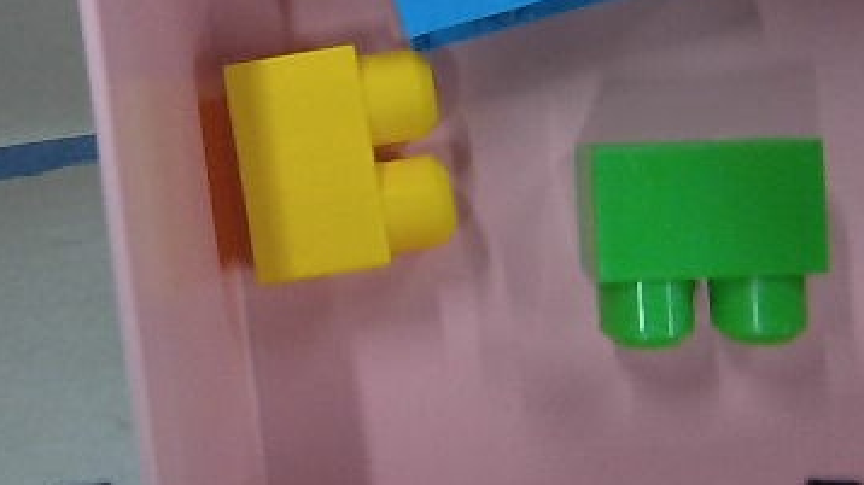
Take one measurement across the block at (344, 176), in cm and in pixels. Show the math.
True span ≈ 6.3 cm
Edge pixels: (323, 48), (360, 270)
Apparent span = √((360 − 323)² + (270 − 48)²) = 225 px
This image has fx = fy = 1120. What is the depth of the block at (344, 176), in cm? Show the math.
Distance = focal length × true span ÷ apparent span = 1120 × 6.3 ÷ 225 = 31.4 cm
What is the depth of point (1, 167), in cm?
35.0
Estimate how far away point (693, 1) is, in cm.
34.2
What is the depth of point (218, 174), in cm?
34.0
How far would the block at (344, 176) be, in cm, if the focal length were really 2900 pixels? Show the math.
Distance = focal length × true span ÷ apparent span = 2900 × 6.3 ÷ 225 = 81.2 cm
